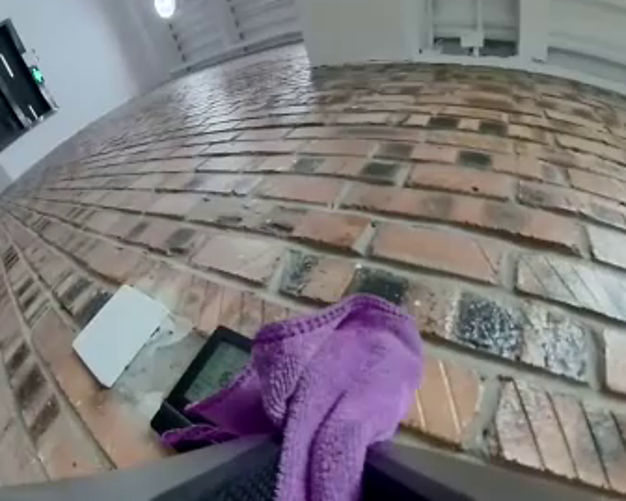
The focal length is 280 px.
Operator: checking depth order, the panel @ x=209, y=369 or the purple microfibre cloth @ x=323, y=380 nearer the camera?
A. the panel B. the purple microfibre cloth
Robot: B
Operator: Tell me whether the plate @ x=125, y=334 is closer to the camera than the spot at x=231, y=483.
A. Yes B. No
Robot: B
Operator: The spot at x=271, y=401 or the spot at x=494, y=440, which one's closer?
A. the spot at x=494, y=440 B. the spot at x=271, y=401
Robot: B
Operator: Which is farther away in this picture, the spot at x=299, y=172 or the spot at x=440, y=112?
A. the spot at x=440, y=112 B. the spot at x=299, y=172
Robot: A
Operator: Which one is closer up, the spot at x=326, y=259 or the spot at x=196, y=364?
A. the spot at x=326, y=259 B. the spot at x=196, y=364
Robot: B
